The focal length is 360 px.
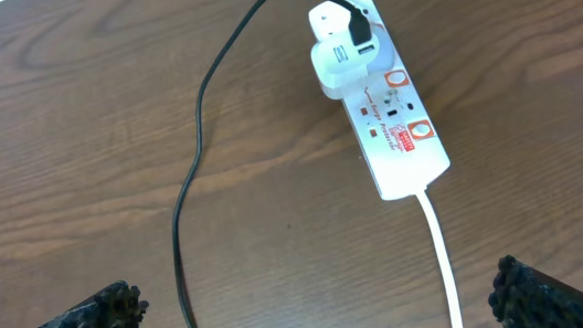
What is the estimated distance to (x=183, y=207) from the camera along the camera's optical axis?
1.178 feet

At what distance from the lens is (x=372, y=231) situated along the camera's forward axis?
31.8cm

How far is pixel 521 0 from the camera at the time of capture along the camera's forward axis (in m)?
0.354

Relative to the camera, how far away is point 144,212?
0.366m

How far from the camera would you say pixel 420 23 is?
367 millimetres

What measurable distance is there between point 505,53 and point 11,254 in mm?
544

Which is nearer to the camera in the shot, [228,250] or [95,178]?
[228,250]

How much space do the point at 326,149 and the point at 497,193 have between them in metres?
0.157

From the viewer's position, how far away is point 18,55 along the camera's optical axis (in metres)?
0.455

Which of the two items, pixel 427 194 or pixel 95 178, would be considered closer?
pixel 427 194

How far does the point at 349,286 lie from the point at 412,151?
0.425 ft

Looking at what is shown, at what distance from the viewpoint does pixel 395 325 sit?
0.966 feet

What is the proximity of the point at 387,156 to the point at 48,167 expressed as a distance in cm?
36.6

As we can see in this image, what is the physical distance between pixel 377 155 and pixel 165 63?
261 millimetres

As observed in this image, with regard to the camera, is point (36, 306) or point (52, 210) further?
point (52, 210)

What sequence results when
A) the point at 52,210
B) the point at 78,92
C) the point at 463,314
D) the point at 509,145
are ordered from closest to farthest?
1. the point at 463,314
2. the point at 509,145
3. the point at 52,210
4. the point at 78,92

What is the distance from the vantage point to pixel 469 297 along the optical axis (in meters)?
0.289

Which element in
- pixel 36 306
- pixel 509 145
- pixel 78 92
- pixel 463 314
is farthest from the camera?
pixel 78 92

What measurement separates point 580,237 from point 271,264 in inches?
10.33

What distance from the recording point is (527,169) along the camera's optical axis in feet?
1.012

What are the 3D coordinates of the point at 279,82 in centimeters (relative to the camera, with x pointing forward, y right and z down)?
(37.6, -1.2, -8.5)

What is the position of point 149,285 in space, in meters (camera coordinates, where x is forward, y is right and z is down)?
(0.344, -0.136, 0.117)

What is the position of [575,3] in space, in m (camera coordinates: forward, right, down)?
(0.342, 0.277, -0.156)
